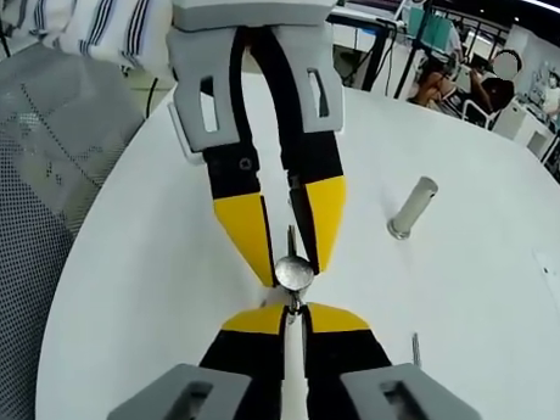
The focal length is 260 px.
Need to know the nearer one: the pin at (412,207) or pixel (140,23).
pixel (140,23)
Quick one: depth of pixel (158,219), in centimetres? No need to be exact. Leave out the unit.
21
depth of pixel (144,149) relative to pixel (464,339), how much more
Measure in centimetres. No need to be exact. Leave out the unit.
10
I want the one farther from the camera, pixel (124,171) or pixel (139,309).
pixel (124,171)
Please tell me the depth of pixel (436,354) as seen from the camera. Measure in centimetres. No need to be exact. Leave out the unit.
15
